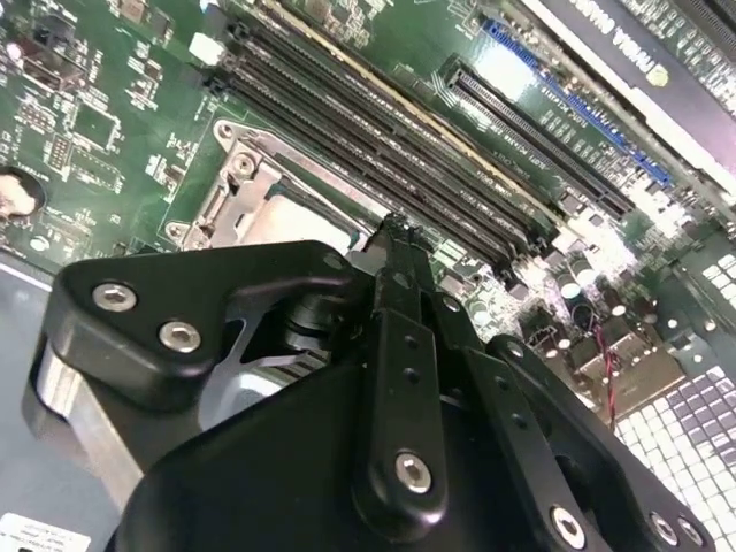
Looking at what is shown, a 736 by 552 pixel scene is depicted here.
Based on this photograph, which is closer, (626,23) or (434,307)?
(626,23)

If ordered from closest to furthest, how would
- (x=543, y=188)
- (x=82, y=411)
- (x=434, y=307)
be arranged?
1. (x=82, y=411)
2. (x=434, y=307)
3. (x=543, y=188)

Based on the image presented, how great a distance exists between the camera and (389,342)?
88 millimetres

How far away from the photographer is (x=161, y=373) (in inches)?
2.56

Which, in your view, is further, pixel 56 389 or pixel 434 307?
pixel 434 307

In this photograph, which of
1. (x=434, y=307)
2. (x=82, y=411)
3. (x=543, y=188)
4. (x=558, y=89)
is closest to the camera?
(x=82, y=411)

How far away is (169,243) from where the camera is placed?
8.28 inches

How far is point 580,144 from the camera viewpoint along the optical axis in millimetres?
171

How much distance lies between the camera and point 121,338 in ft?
0.214

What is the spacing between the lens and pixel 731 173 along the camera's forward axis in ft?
0.344

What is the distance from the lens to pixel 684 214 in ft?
0.611

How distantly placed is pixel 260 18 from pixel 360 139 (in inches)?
2.08

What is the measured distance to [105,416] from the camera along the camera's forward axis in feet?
0.214

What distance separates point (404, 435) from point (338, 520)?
0.60 inches

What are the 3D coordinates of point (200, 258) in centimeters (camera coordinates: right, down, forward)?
(-3.2, -0.3, 8.9)

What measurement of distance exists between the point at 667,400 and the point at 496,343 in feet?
0.418

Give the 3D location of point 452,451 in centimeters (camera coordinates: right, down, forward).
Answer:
(1.5, 3.1, 7.9)

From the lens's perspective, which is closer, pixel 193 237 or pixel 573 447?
pixel 573 447

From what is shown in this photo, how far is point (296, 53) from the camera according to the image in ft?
0.516

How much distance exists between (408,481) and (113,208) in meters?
0.192

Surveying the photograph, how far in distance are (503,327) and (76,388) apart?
0.633ft

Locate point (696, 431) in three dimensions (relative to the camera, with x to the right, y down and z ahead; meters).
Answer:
(0.130, 0.062, 0.177)

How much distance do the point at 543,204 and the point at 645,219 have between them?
48mm
